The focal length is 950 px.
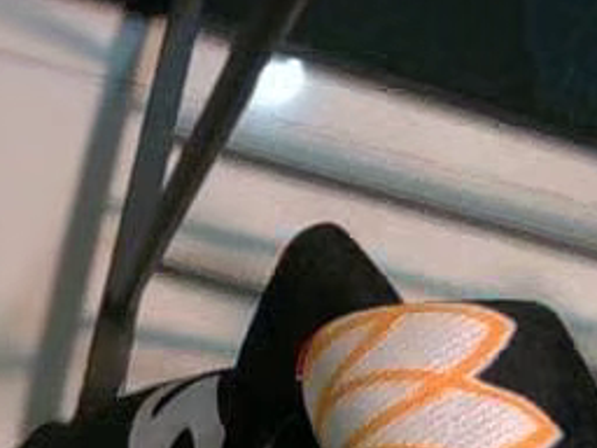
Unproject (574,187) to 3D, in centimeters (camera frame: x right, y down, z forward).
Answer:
(26.1, -3.3, 91.5)

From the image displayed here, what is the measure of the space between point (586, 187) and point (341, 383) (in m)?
0.878

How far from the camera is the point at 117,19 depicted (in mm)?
887

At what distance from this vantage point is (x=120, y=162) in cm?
81.4

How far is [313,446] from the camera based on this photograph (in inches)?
3.39

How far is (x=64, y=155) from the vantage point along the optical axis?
2.638ft

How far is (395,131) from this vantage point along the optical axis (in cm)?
87.9

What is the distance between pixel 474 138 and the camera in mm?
903

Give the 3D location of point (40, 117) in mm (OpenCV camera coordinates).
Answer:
(-219, -89, 817)

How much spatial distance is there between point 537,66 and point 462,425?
1014 millimetres

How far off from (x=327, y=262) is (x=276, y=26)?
0.370 m

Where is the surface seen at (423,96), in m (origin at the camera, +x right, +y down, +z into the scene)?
(0.116, -0.117, 0.906)

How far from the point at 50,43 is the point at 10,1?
0.055m

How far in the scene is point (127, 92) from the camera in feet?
2.792

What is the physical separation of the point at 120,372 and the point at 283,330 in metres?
0.621

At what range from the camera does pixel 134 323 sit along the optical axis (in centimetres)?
73.0

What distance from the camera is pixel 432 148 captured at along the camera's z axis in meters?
0.884
